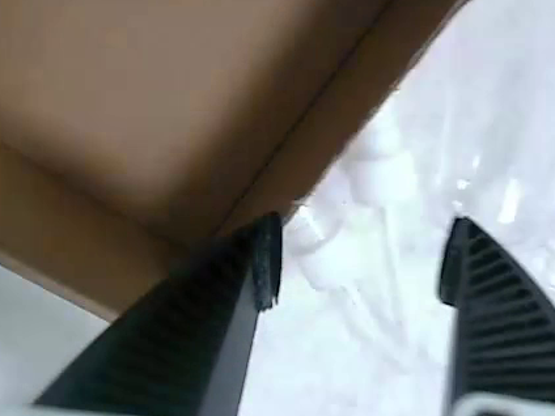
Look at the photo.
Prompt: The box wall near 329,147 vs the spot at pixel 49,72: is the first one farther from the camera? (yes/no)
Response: no

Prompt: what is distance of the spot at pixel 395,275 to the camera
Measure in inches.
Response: 8.8 in

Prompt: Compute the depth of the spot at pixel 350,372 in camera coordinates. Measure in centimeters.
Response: 23.8 cm

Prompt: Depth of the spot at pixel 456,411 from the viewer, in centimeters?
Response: 7.9 cm

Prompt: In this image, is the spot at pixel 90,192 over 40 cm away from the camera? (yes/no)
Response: no

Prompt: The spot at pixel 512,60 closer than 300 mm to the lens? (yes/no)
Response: yes

